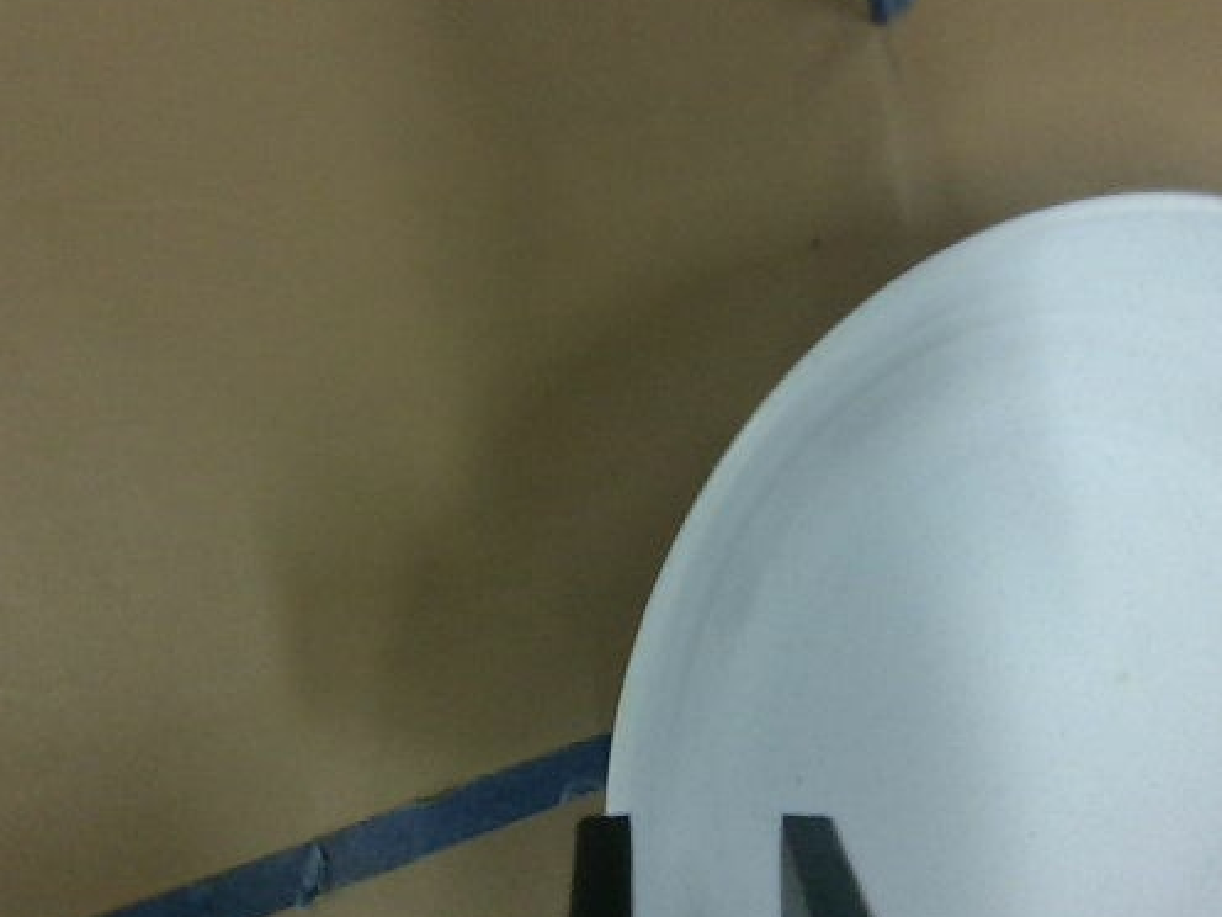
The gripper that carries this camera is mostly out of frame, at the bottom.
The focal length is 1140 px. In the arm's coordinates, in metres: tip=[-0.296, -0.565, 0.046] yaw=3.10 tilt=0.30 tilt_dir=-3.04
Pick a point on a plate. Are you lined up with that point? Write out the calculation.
Plate: pixel (1023, 597)
Spot straight below the gripper: (634, 808)
Gap right in the picture ≈ 0.081 m
Gap up in the picture ≈ 0.029 m
Picture right, in the arm's axes = (cos(yaw), sin(yaw)) = (cos(3.10), sin(3.10)) = (-0.999, 0.042)
Picture up, in the arm's axes = (-sin(yaw), cos(yaw)) = (-0.042, -0.999)
Move = gap right * picture right + gap up * picture up = 0.081 * (-0.999, 0.042) + 0.029 * (-0.042, -0.999) = (-0.082, -0.026) m
Goal = tip + move = (-0.296, -0.565) + (-0.082, -0.026) = (-0.378, -0.591) m
Length of the move = sqrt((-0.082)^2 + (-0.026)^2) = 0.086 m
Lined up (within 0.02 m)? 0.086 >= 0.02, so no
